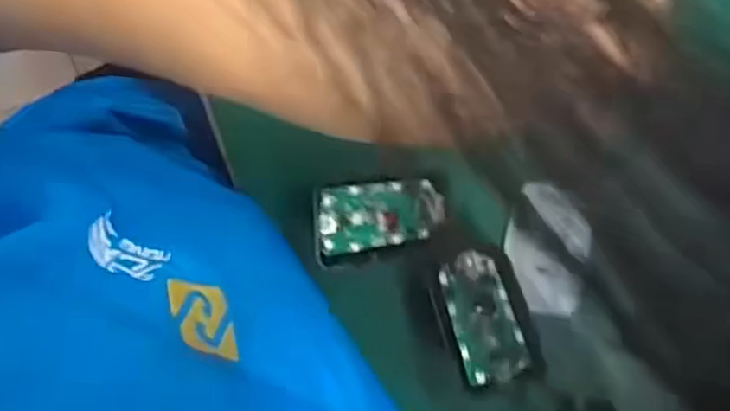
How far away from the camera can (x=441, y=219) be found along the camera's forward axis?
34.1cm

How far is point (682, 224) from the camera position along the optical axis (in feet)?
2.037

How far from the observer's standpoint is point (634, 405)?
1.873 feet

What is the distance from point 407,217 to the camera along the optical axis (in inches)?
13.22

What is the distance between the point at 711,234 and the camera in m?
0.610

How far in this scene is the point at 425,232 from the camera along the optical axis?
34.7 cm

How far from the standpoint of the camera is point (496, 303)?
1.148 feet

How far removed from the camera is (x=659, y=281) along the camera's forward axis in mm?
621
